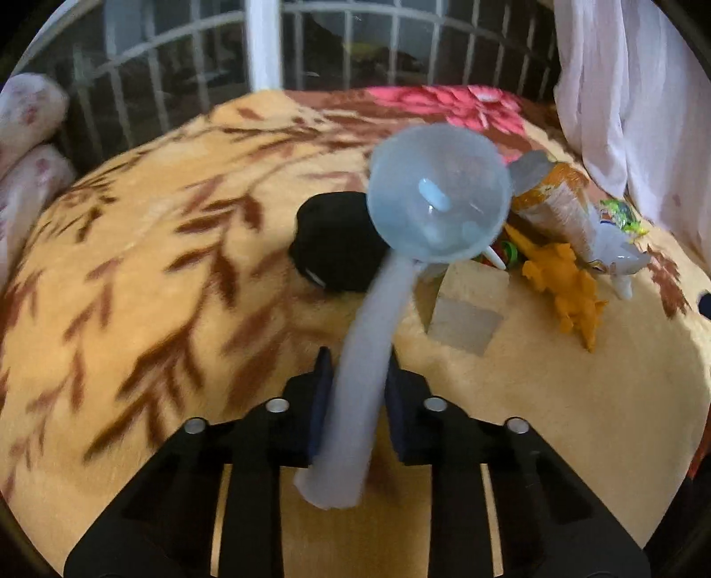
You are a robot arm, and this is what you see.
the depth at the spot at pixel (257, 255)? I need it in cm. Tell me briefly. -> 17.0 centimetres or so.
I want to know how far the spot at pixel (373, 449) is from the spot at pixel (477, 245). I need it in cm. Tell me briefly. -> Estimated: 9.4 centimetres.
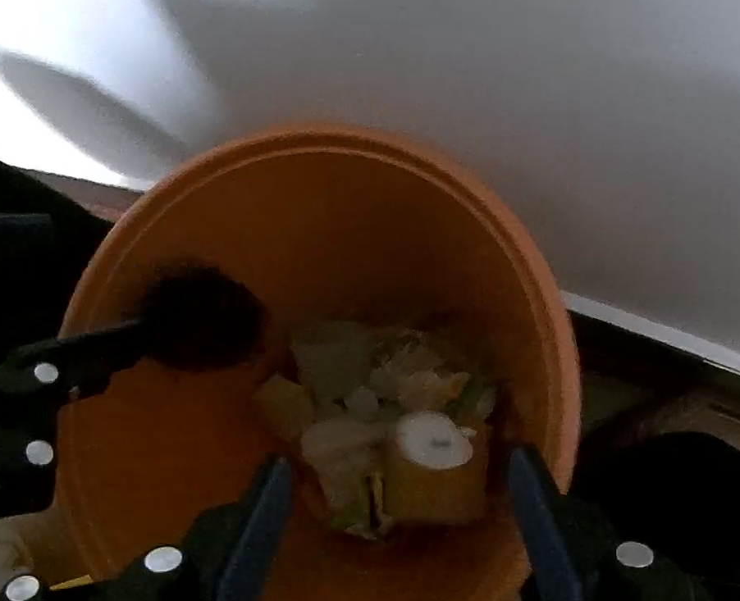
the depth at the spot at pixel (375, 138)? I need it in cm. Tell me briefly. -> 19.2 centimetres or so.
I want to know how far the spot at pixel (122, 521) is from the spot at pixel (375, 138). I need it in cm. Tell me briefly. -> Estimated: 20.7 centimetres.
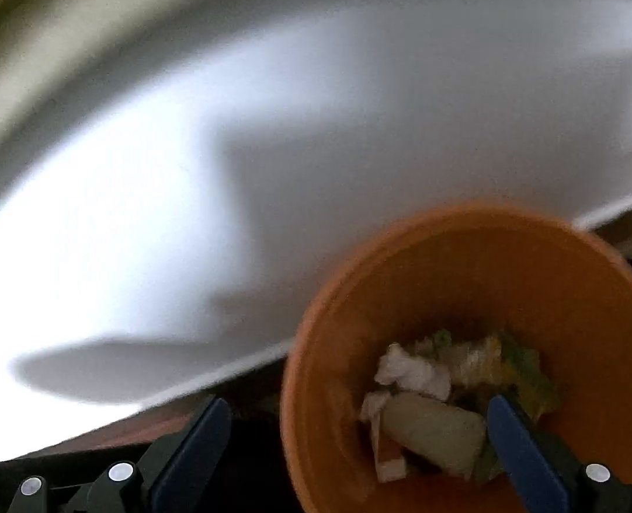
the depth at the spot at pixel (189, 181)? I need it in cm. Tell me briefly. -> 12.7 centimetres or so.
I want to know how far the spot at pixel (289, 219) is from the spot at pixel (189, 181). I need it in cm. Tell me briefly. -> Estimated: 5.6 centimetres.
